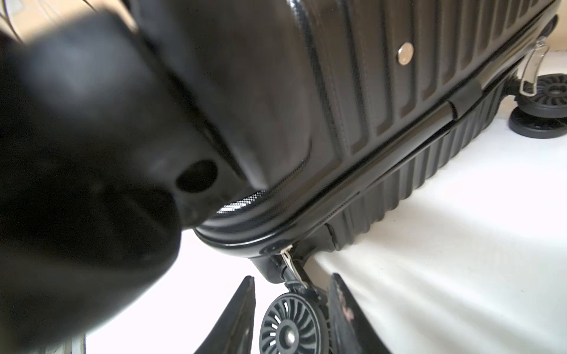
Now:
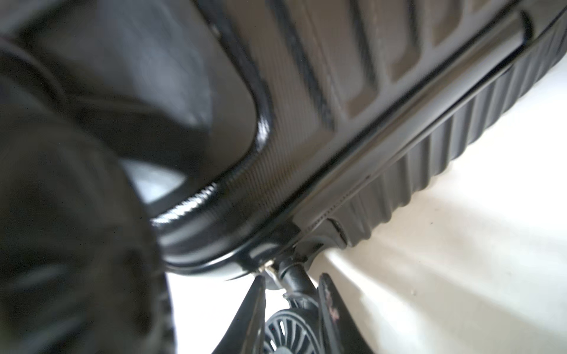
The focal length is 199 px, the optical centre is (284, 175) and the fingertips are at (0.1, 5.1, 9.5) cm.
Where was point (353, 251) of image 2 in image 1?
[338, 254]
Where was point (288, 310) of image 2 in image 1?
[291, 292]
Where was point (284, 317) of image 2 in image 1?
[288, 298]
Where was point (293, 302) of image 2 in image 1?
[293, 289]
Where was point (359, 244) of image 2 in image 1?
[343, 248]
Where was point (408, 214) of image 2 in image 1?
[381, 226]
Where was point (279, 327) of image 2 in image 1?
[283, 305]
